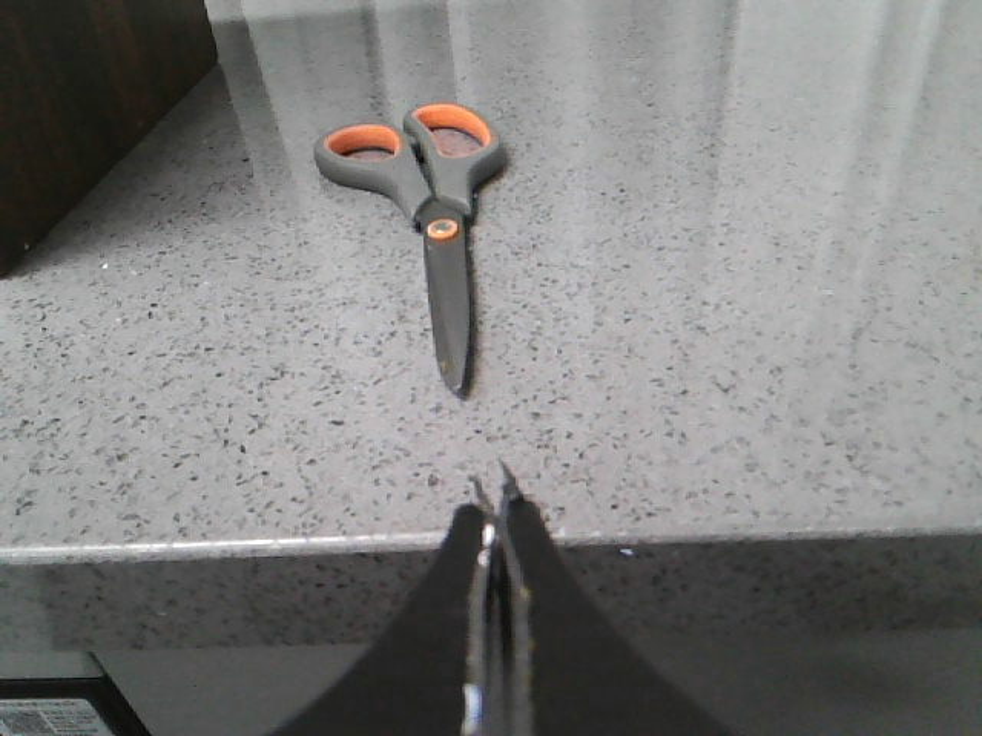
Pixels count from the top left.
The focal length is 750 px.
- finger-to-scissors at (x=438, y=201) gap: 19.0 centimeters.
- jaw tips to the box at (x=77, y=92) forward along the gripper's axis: 23.8 centimeters.
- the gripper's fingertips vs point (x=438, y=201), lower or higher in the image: Lower.
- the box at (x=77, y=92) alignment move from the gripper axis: 17.2 centimeters left, then 6.1 centimeters up.
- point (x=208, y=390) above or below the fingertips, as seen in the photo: Above.
